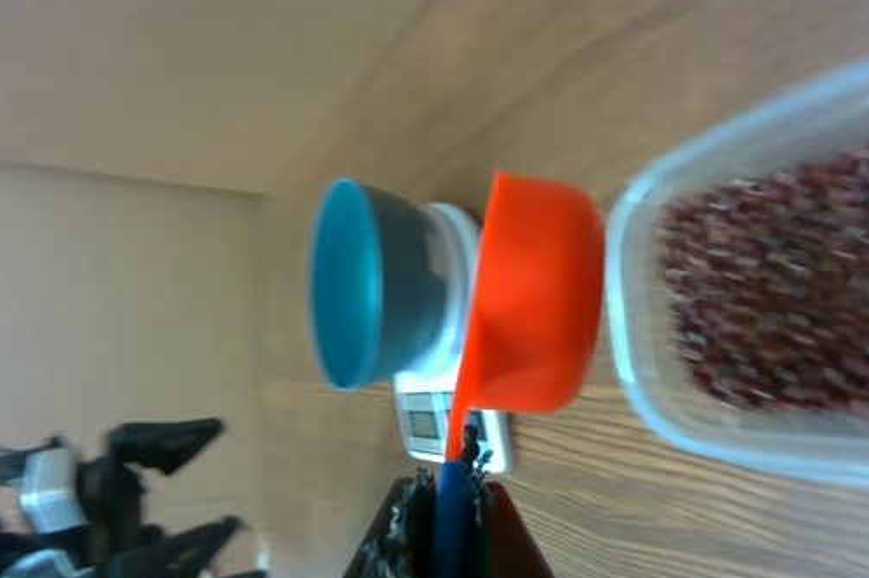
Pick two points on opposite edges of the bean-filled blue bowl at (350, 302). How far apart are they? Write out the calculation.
Real size ≈ 13.9 cm
Opposite edges: (377, 190), (377, 380)
Apparent size = 380 − 190 = 190 px
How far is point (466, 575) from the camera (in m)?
0.073
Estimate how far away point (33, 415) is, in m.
0.956
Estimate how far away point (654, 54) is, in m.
0.314
